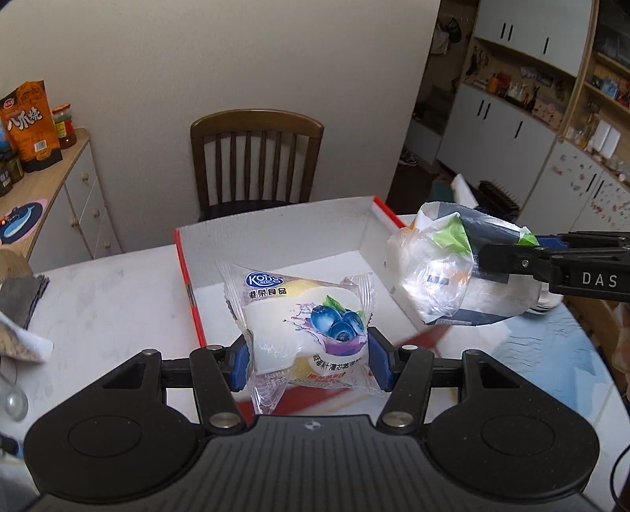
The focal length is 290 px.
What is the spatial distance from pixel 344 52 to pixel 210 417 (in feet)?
3.73

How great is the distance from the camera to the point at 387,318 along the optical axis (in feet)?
1.27

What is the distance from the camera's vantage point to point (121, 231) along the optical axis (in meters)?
1.01

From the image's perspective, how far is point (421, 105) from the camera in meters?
2.50

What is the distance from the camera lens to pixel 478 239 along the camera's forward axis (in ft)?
0.57

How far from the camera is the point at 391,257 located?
0.19 meters

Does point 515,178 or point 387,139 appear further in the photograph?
point 515,178

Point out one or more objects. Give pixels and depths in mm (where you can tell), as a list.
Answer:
- open red box (185, 268)
- white marble table (98, 299): 342 mm
- bag (445, 275): 176 mm
- clear-wrapped blueberry bun packet (302, 327)

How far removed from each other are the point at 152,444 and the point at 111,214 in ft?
3.89

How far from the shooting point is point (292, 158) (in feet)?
3.39

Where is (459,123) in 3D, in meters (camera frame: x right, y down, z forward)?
(1.281, -1.207, 2.112)

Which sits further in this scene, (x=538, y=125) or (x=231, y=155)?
(x=538, y=125)

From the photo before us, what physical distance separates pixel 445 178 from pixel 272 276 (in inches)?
107.41

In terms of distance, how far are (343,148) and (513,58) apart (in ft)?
6.70

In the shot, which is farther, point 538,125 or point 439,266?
point 538,125

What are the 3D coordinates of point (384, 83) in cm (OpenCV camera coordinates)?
(29.2, -72.1, 100.6)

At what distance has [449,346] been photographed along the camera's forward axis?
0.37 m

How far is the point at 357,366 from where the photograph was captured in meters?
0.13
